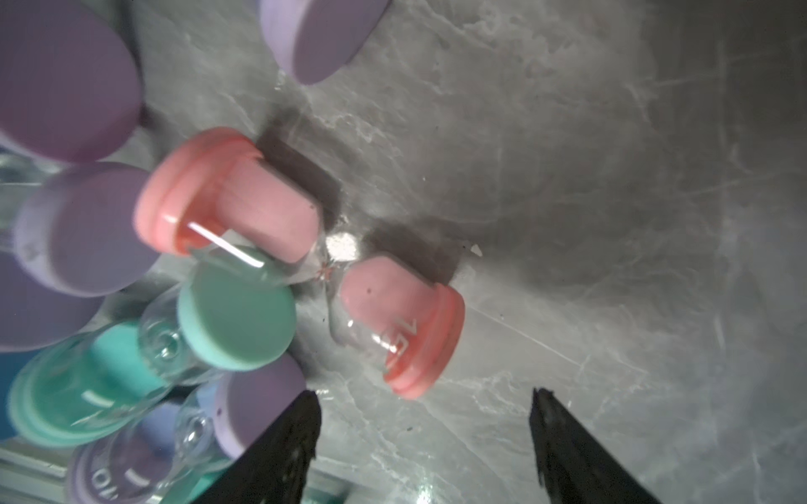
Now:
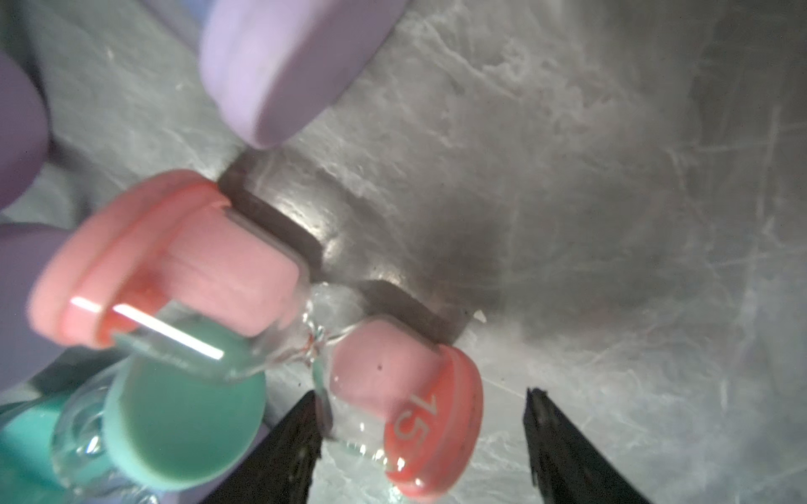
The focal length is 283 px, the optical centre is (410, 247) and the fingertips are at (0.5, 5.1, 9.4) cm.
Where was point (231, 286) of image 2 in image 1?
[265, 216]
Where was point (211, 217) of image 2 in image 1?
[249, 164]
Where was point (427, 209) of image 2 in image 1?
[425, 150]
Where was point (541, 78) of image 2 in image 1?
[512, 31]
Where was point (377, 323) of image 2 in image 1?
[378, 259]
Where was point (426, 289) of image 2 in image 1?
[428, 225]
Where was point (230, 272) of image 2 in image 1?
[263, 205]
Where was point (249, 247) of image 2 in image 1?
[277, 188]
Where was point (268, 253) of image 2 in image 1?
[291, 193]
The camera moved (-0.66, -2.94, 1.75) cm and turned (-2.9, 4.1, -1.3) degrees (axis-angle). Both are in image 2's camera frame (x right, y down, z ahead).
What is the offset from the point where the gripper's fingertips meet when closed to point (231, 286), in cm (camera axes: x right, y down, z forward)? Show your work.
In image 1: (265, 216)
Lens distortion: small
Corrected for the turn = (265, 216) rotated by (2.9, -4.1, 1.3) degrees = (238, 196)
Parallax in y = 196 - 286 = -90 px
Pixels from centre = 196 - 247 = -51 px
Depth = (focal length * move down - pixels from centre * move ahead) / parallax = (283 * (-2.94) - (-51) * 1.75) / (-90) = (-832.02 - (-89.25)) / (-90) = -742.77 / (-90) = 8.3 cm
Right of the camera = (x - centre x) * depth / focal length = (231 - 410) * 8.3 / 283 = -5.2 cm
Down from the camera = (y - centre y) * depth / focal length = (286 - 247) * 8.3 / 283 = 1.1 cm
From the fingertips = (right, down, depth) - fingertips = (-5.2, 1.1, 8.3) - (0.5, 5.1, 9.4) = (-5.7, -4.0, -1.1) cm
If I closed now, would that point be between the fingertips? no
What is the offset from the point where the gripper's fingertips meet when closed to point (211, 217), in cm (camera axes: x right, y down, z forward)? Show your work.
In image 1: (249, 164)
Lens distortion: small
Corrected for the turn = (249, 164) rotated by (2.9, -4.1, 1.3) degrees = (220, 140)
Parallax in y = 140 - 217 = -77 px
Pixels from centre = 140 - 247 = -107 px
Depth = (focal length * move down - pixels from centre * move ahead) / parallax = (283 * (-2.94) - (-107) * 1.75) / (-77) = (-832.02 - (-187.25)) / (-77) = -644.77 / (-77) = 8.4 cm
Right of the camera = (x - centre x) * depth / focal length = (211 - 410) * 8.4 / 283 = -5.9 cm
Down from the camera = (y - centre y) * depth / focal length = (217 - 247) * 8.4 / 283 = -0.9 cm
From the fingertips = (right, down, depth) - fingertips = (-5.9, -0.9, 8.4) - (0.5, 5.1, 9.4) = (-6.4, -6.0, -1.0) cm
If I closed now, would that point be between the fingertips? no
